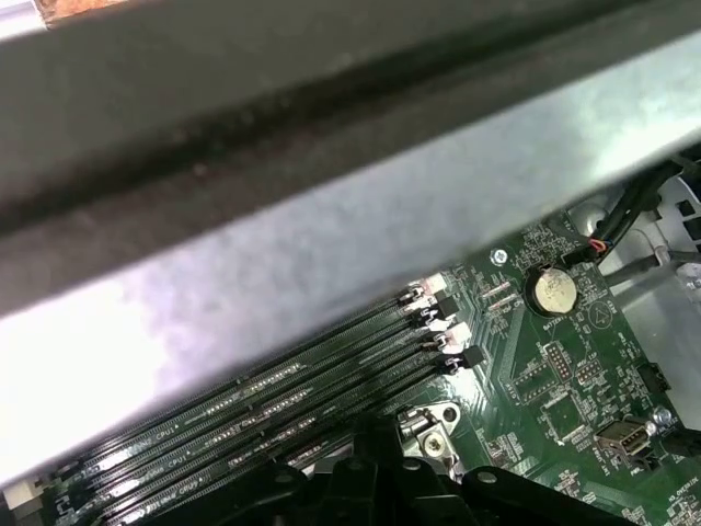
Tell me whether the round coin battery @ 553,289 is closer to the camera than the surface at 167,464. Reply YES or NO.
NO
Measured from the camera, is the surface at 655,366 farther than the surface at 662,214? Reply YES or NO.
NO
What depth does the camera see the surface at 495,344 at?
184 millimeters
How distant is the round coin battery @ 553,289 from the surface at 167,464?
168 millimeters
